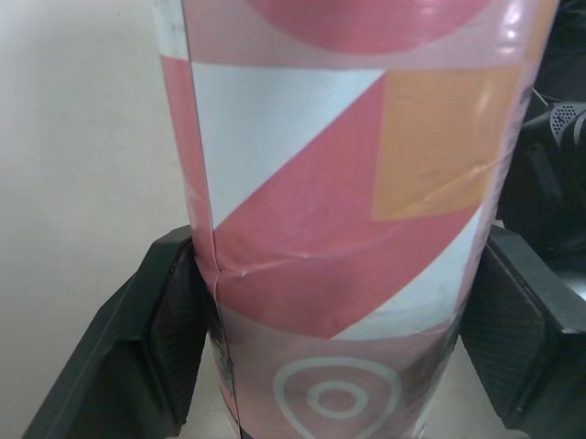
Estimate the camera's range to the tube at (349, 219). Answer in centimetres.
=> 5 cm
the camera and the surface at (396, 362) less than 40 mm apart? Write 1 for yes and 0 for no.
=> 0
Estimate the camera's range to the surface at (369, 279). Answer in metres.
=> 0.06 m
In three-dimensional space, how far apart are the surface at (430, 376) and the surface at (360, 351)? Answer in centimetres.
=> 2 cm
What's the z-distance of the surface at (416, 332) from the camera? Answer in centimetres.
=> 6 cm
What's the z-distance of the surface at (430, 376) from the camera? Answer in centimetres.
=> 7 cm
